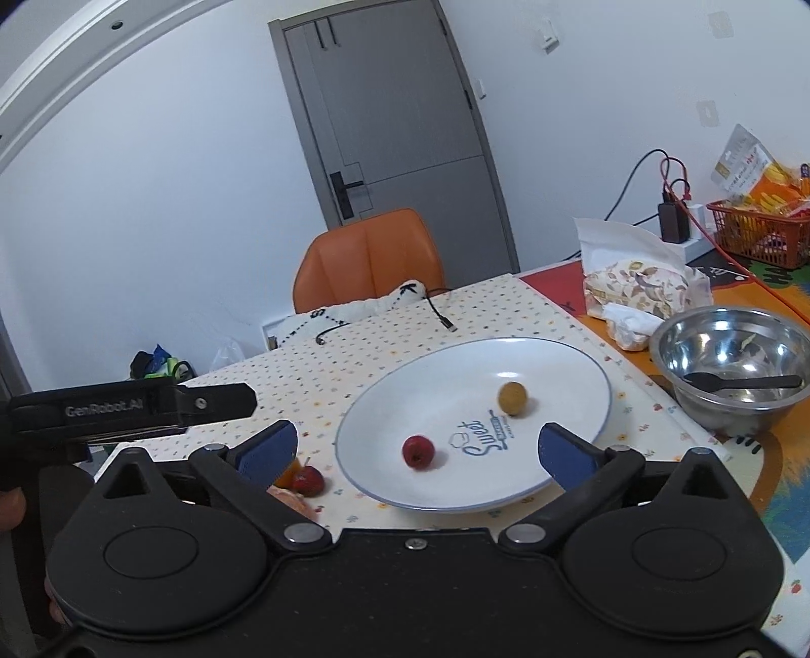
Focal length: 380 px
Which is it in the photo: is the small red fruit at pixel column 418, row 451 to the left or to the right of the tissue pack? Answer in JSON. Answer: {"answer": "left"}
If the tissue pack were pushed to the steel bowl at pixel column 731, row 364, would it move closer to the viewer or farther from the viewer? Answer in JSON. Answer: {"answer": "closer"}
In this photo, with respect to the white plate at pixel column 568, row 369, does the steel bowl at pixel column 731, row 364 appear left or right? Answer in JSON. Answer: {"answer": "right"}
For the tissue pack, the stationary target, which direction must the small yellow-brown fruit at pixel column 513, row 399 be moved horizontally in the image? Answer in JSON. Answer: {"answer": "right"}
